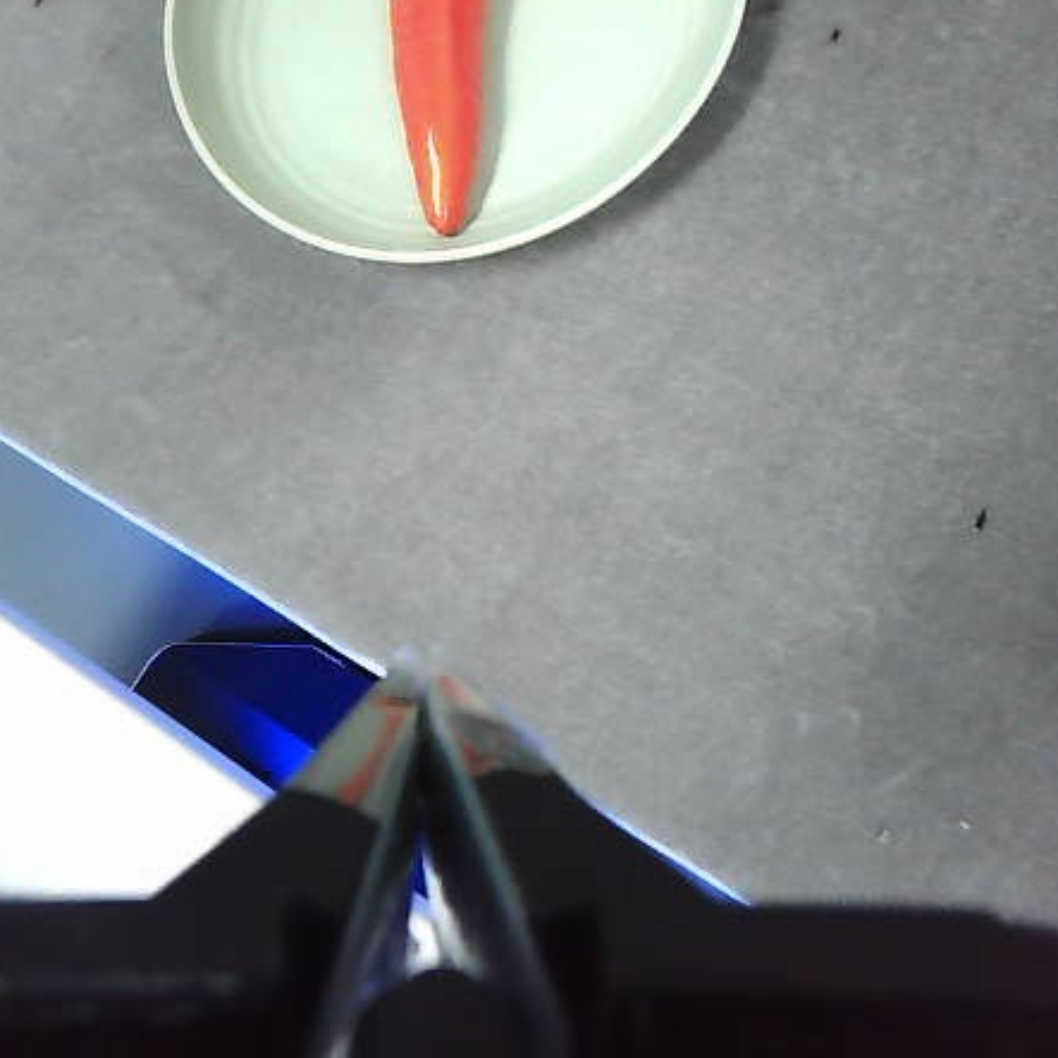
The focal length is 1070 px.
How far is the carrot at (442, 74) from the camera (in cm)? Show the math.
True size ~ 2.8 cm
Edge pixels: (397, 74), (481, 74)
Size in pixels = 481 - 397 = 84 px
Distance = focal length * true size / size in pixels = 1070 * 2.8 / 84 = 35.7 cm
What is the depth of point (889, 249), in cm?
33.5
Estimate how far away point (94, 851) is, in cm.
34.9
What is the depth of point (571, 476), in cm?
34.1
